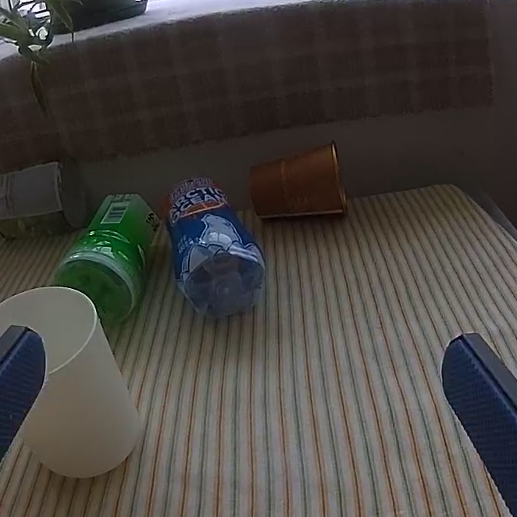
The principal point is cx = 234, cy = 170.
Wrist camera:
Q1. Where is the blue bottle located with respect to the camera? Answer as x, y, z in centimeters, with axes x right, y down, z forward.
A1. -1.3, 5.7, 33.7

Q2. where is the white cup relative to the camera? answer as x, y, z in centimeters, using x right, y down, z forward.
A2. -8.2, 12.4, 21.8

